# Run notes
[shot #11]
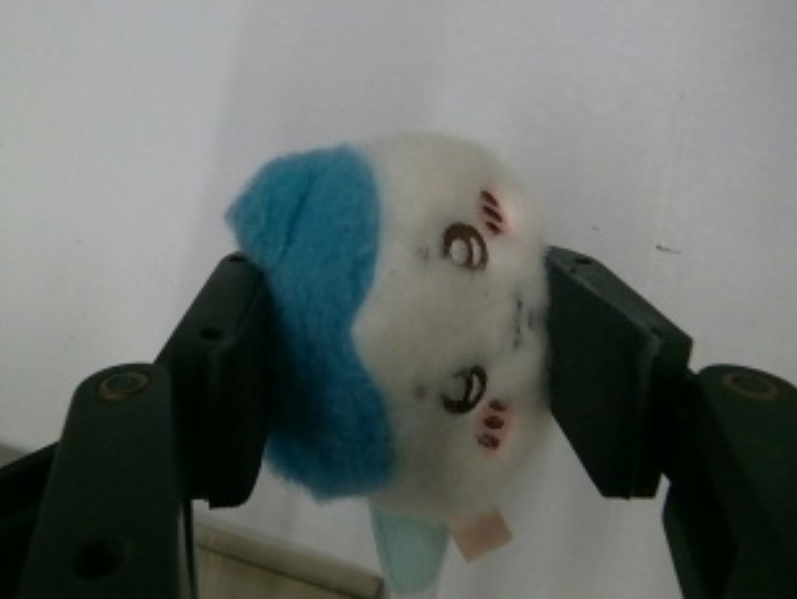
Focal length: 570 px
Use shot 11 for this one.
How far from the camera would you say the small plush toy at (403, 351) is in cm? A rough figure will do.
Roughly 7cm.
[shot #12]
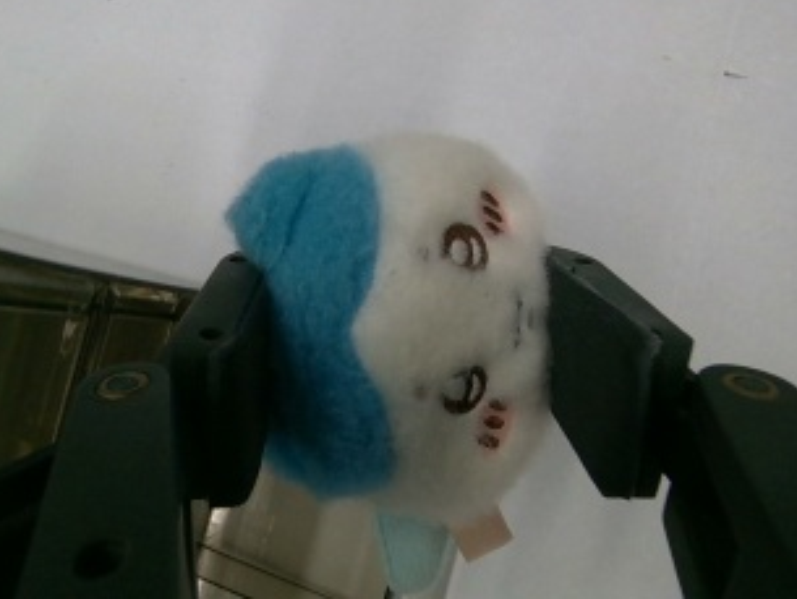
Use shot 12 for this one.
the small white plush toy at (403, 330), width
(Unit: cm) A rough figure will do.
Roughly 4cm.
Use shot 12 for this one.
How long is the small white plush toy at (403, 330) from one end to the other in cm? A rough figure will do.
Roughly 7cm.
